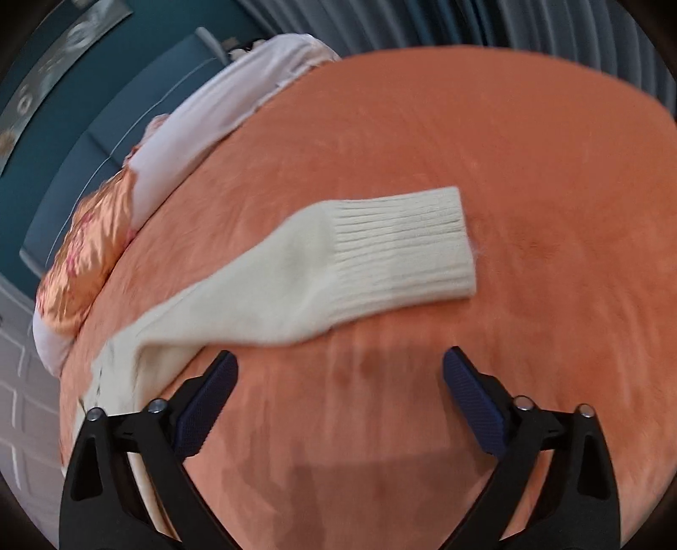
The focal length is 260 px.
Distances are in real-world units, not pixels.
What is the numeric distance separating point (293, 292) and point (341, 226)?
53mm

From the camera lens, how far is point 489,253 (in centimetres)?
13.4

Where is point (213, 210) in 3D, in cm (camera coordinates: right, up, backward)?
(-17.9, 9.4, -34.1)

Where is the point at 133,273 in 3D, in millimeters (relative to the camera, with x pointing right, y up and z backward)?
(-427, 2, -425)

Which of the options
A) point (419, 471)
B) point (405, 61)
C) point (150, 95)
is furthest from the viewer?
point (150, 95)

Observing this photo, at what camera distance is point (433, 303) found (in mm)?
137

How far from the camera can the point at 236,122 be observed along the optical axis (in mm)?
634

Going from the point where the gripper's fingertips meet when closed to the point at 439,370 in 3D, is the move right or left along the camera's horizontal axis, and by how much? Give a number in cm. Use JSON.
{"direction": "right", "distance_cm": 5.0}

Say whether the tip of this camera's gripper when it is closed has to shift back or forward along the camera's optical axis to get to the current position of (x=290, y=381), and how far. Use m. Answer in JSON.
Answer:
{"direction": "forward", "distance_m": 0.022}

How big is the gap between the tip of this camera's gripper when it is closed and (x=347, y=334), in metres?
0.023

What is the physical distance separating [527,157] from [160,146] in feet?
2.607

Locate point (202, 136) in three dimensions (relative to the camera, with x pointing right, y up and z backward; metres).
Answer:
(-0.381, 0.390, -0.594)

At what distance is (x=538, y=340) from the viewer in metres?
0.099

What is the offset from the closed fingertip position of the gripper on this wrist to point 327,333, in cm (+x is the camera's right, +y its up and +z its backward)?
(-0.7, 0.0, -2.9)

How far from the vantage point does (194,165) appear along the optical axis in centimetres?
60.9

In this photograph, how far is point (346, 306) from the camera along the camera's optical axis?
0.485ft

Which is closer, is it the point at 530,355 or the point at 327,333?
the point at 530,355

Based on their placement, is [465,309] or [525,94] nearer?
[465,309]

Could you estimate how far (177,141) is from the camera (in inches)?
21.91

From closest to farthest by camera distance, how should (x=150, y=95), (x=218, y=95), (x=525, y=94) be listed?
(x=525, y=94) → (x=218, y=95) → (x=150, y=95)

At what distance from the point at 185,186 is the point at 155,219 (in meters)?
0.119

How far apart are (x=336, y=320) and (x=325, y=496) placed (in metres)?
0.105

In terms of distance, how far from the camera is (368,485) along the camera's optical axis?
10.0 cm

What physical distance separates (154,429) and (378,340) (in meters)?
0.118

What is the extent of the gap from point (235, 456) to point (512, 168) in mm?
288

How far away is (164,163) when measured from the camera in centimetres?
55.8

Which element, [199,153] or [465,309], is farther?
[199,153]
